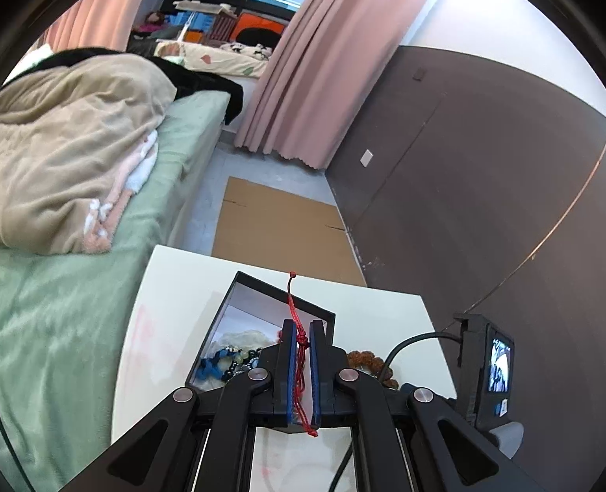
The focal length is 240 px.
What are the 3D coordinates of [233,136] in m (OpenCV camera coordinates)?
(-0.448, -0.718, 1.422)

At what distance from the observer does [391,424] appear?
0.159 feet

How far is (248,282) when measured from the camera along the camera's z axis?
8.72 inches

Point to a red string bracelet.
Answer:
(302, 341)

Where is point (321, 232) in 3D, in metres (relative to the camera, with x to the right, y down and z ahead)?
(0.094, -0.069, 1.230)

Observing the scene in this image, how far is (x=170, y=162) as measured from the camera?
0.410 m

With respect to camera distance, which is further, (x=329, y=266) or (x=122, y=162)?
(x=329, y=266)

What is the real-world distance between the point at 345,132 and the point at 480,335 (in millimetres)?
1639

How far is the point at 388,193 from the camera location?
108.0 cm

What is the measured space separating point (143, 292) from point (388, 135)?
4.281 feet

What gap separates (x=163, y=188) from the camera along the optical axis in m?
0.356

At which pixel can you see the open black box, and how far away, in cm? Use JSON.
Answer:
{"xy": [274, 294], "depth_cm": 22.6}

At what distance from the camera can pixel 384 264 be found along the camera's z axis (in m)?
1.007

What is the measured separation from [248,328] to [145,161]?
352 mm

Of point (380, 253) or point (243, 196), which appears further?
point (243, 196)

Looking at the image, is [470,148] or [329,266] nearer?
[470,148]

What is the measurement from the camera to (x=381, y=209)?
1.106 metres

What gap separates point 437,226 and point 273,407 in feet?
2.905

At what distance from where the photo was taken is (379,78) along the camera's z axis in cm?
129.7

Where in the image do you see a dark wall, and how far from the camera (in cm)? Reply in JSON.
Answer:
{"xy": [457, 187], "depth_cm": 72.1}
